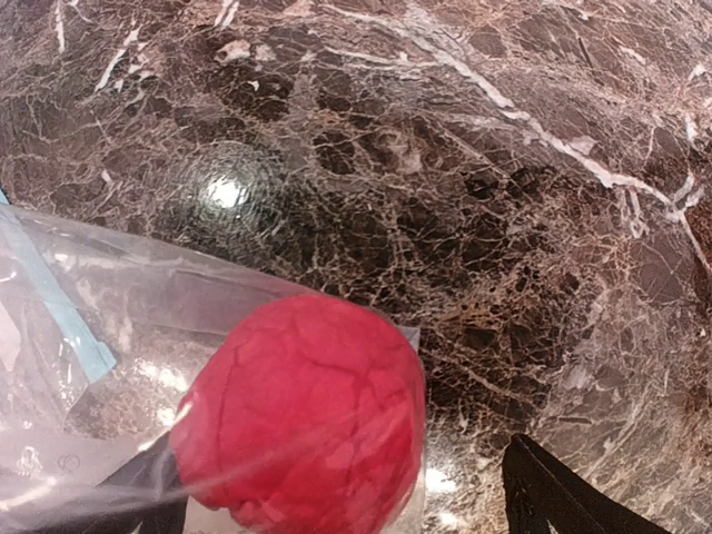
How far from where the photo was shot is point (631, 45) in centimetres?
13.0

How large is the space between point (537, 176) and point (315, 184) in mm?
87

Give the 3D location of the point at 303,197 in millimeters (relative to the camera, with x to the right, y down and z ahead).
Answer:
(-16, -27, 142)

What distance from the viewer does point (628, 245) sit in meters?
0.130

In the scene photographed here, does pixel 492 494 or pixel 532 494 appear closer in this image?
pixel 532 494

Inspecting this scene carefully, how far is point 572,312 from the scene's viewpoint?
0.132 meters

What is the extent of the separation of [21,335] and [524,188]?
0.257 metres

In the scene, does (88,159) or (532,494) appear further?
(88,159)

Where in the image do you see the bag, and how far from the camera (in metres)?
(134, 299), 0.148 metres

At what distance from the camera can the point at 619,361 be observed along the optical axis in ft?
0.424

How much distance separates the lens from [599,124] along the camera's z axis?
0.432ft

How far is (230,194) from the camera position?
14.5 cm

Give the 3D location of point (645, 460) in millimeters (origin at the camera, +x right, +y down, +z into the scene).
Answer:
(142, 91, 126)

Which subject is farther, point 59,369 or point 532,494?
point 59,369

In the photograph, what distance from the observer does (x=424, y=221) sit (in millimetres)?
138

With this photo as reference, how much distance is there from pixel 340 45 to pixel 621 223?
0.459 ft

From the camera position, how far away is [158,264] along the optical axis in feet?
0.483

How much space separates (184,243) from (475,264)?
115 mm
